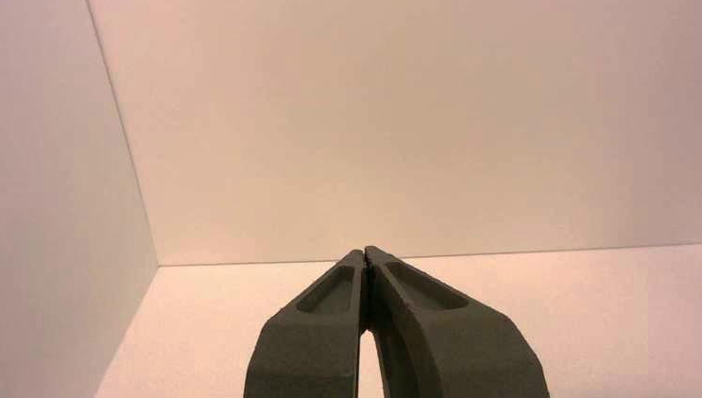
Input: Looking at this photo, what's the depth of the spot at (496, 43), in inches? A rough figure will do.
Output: about 20 inches
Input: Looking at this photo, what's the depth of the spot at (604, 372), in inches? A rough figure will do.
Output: about 19 inches
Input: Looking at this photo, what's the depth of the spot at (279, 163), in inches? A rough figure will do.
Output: about 22 inches
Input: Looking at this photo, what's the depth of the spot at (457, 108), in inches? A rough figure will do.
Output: about 21 inches
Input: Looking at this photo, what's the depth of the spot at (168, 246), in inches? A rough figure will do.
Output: about 25 inches
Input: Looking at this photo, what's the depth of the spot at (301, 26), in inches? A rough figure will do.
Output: about 19 inches
